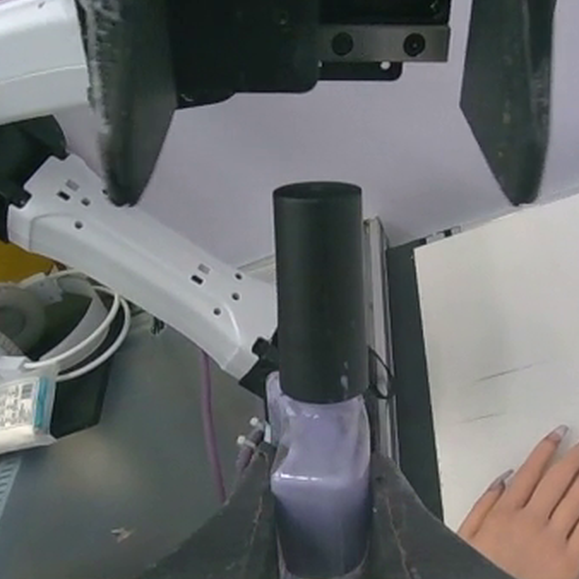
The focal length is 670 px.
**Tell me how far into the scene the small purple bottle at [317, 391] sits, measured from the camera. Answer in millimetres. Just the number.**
113

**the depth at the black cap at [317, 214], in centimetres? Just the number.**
10

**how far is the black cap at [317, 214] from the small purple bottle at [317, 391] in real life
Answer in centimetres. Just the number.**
3

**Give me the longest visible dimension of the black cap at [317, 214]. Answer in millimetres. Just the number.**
36

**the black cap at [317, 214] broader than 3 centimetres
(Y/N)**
N

